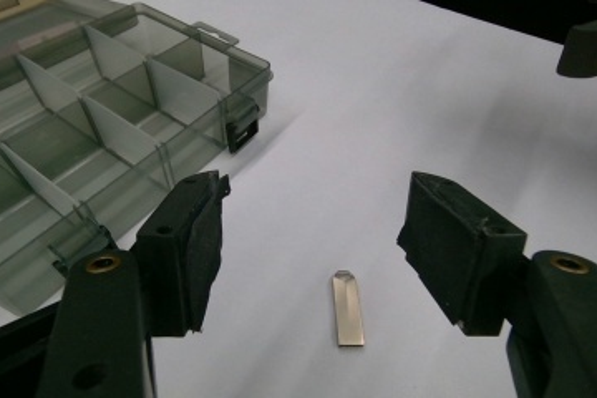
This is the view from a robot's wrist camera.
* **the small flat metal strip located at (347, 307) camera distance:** 18.1 cm
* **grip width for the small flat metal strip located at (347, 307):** 1.3 cm
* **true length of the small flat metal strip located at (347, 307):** 3.7 cm
